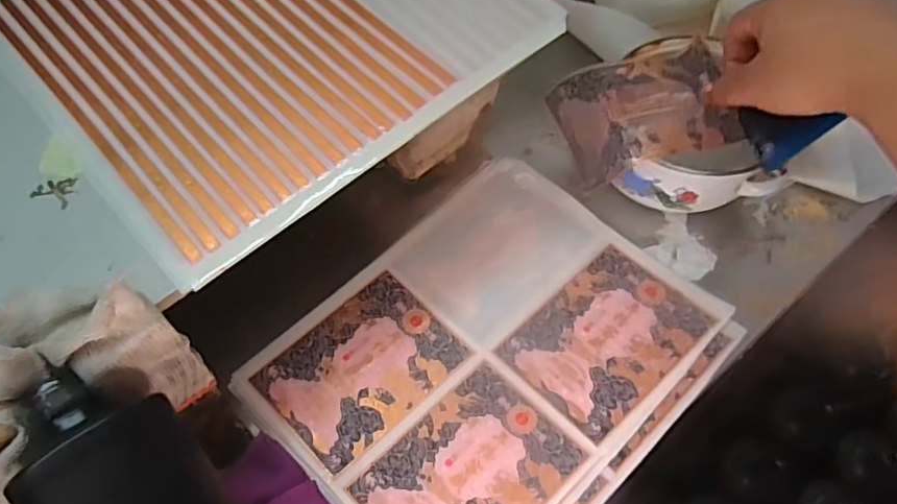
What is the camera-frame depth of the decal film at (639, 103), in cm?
43.9
